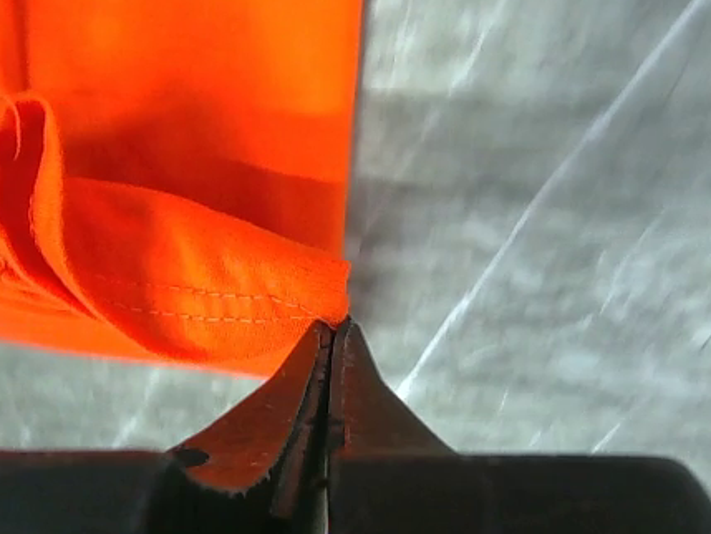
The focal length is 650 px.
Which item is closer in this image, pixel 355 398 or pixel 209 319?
pixel 355 398

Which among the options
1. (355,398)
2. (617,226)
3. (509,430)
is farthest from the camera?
(509,430)

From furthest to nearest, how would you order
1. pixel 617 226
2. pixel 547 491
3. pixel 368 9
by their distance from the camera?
1. pixel 617 226
2. pixel 368 9
3. pixel 547 491

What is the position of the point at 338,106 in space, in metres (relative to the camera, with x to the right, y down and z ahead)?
(-0.005, -0.043, 0.177)

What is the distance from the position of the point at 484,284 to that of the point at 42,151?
13.3cm

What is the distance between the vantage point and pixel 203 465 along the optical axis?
72 mm

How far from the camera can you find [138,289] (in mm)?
146

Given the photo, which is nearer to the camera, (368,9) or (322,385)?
(322,385)

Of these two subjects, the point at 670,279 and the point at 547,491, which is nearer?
the point at 547,491

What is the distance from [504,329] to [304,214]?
0.260ft

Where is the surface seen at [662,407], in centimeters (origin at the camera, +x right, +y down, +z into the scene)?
(10.8, 4.9, 22.8)

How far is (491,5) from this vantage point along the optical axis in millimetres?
166

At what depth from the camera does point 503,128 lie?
0.600 feet

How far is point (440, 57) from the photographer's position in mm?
175

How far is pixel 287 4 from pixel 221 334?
84 millimetres

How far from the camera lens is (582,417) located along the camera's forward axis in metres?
0.234

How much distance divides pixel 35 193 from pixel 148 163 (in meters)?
0.049

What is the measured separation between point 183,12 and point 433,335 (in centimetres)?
12.7

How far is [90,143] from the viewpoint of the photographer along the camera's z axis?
0.183 m

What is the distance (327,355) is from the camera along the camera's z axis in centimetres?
12.2

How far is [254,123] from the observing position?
17.9cm

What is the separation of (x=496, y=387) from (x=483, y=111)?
0.101 m

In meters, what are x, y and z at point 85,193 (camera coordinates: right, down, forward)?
(-0.061, -0.017, 0.147)
